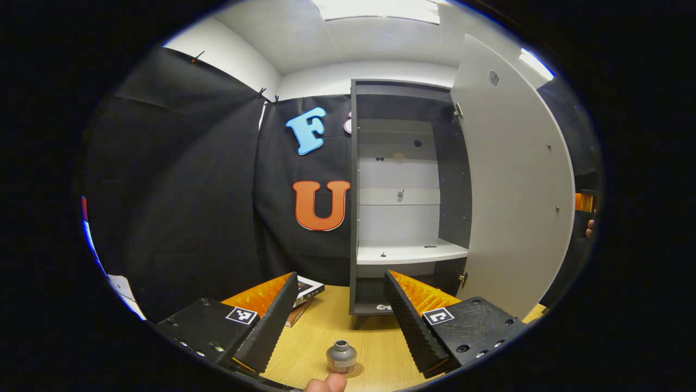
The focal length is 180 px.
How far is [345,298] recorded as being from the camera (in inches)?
26.45

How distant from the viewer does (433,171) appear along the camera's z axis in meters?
0.645

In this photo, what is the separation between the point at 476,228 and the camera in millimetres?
374

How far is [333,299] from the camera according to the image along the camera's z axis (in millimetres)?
651

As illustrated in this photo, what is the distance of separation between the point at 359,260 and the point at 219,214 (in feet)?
2.326

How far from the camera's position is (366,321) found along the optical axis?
481 mm

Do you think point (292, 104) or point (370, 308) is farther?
point (292, 104)

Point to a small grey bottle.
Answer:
(341, 355)

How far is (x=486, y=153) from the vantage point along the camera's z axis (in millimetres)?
324

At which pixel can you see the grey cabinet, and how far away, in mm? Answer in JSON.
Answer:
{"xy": [409, 163], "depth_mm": 659}

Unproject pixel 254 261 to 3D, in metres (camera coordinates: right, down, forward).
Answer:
(-0.526, 0.414, 0.832)

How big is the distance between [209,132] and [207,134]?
0.014 meters

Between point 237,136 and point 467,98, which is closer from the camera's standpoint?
point 467,98

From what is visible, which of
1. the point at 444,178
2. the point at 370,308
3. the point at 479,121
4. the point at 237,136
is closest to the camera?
the point at 479,121

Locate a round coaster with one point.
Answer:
[355, 372]

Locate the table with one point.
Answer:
[321,332]

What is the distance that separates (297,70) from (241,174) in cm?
172.8

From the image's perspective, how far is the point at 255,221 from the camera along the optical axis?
0.884 m

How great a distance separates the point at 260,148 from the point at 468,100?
1.043 metres

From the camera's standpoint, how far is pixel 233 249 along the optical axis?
0.726 meters

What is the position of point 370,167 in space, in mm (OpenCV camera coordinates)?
(95, -130, 674)
